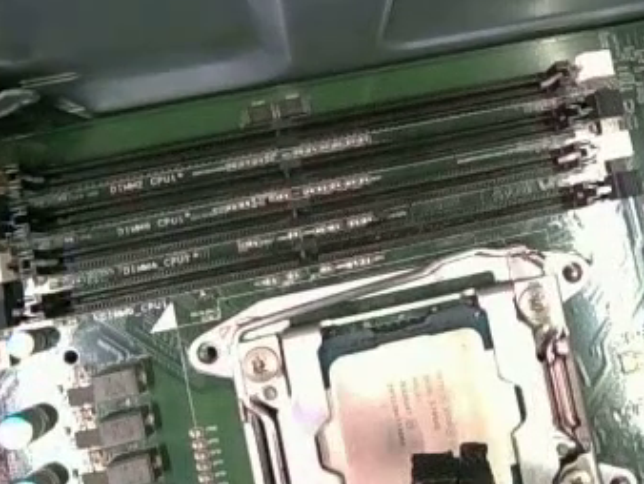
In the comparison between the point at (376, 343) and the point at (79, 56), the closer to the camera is the point at (79, 56).
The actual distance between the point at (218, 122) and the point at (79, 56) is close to 4.2 centimeters.
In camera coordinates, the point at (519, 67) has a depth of 19.2 centimeters.
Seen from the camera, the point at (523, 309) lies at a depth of 18.5 centimeters.
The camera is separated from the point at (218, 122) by 19.3 centimeters.
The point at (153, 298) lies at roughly 19.2 centimeters from the camera.
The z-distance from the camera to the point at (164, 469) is 19.1 centimeters.
